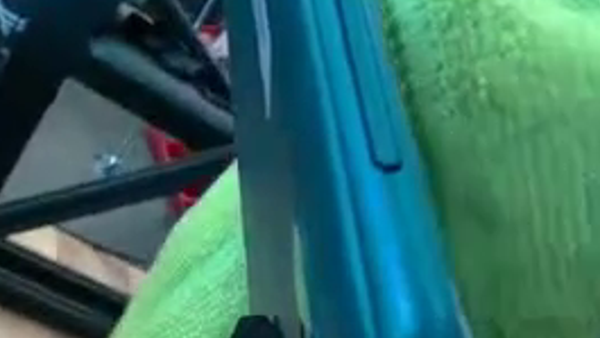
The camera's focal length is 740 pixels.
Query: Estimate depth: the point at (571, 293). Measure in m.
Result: 0.101 m
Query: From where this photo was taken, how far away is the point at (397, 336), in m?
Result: 0.065 m
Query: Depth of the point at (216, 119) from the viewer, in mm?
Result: 1107 mm
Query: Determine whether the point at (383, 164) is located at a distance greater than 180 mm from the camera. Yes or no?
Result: no
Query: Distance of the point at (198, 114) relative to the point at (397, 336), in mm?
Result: 1049 mm
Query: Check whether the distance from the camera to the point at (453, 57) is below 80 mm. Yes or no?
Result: no
